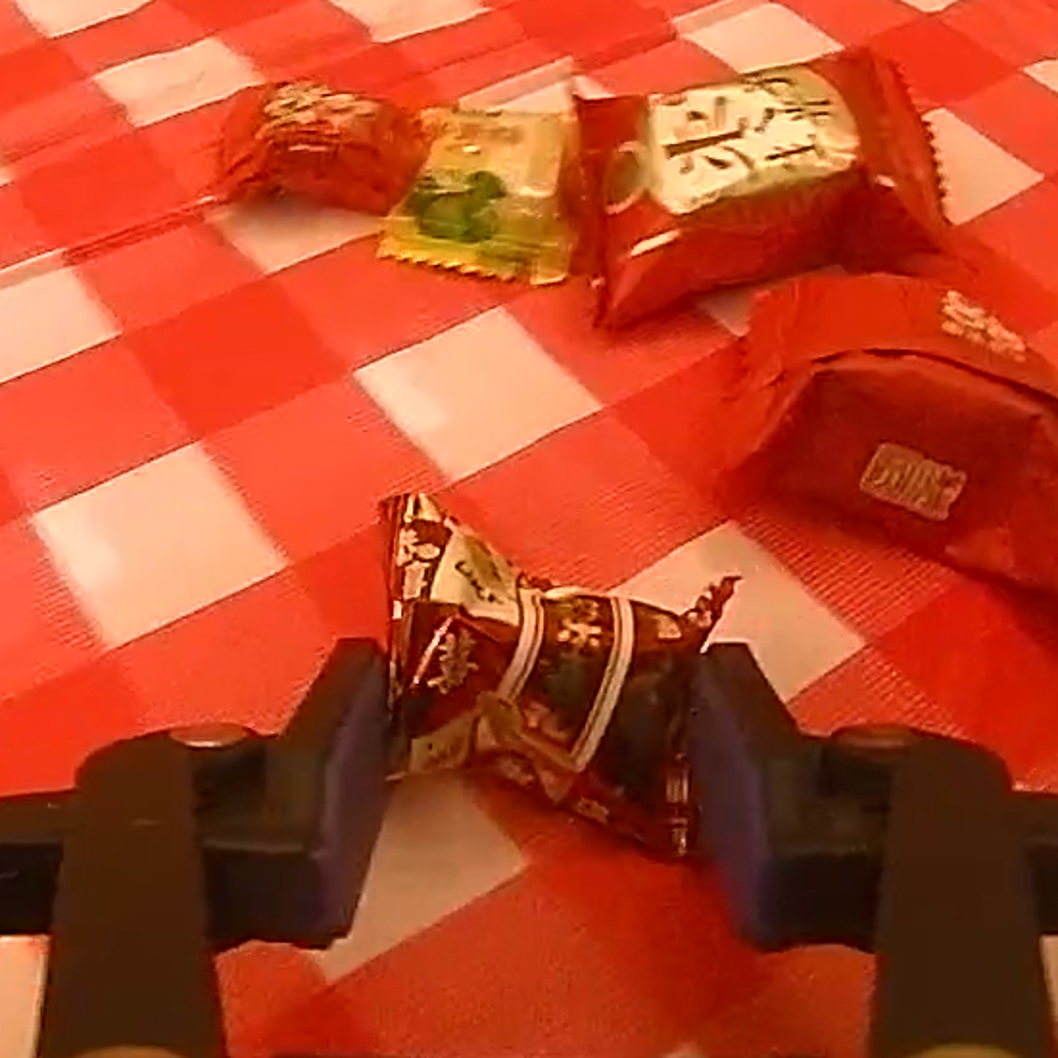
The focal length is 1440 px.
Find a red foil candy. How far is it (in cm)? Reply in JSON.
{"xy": [803, 164], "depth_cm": 23.0}
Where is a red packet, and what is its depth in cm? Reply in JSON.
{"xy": [889, 406], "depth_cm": 19.1}
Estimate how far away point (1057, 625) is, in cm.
19.0
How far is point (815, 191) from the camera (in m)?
0.231
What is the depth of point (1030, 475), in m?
0.189
